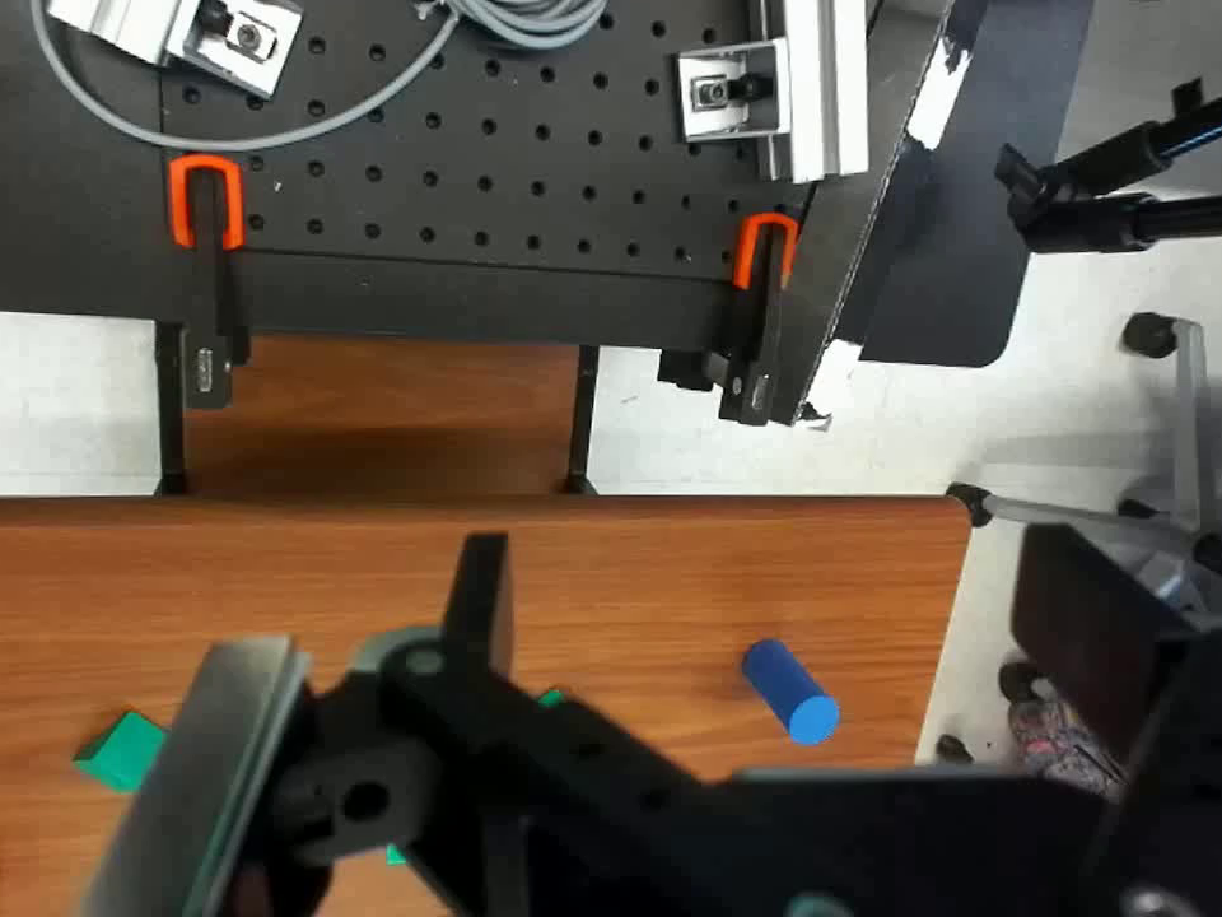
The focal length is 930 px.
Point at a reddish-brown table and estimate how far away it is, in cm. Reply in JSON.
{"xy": [686, 573], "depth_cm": 52.3}
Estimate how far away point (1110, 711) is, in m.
0.131
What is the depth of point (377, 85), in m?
0.413
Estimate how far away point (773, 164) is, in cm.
45.9
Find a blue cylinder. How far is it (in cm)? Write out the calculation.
Position in the image: (794, 696)
Endpoints: (753, 643), (827, 738)
Apparent size = √((827 - 753)² + (738 - 643)²) = 120 px
Actual size ≈ 6.9 cm
Depth = focal length × actual size / apparent size = 930 × 6.9 / 120 = 53.5 cm
